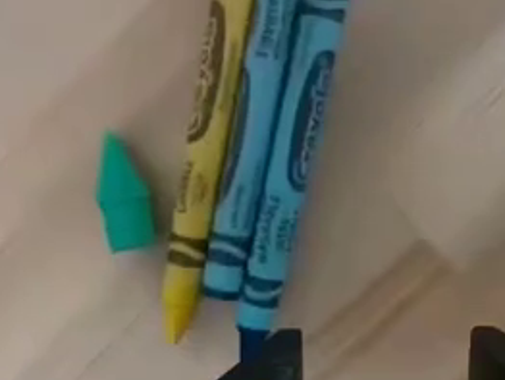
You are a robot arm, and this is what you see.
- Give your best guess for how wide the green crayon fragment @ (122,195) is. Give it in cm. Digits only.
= 1.2
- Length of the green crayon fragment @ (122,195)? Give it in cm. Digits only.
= 2.5
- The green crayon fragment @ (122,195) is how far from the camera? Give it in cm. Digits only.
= 13.3
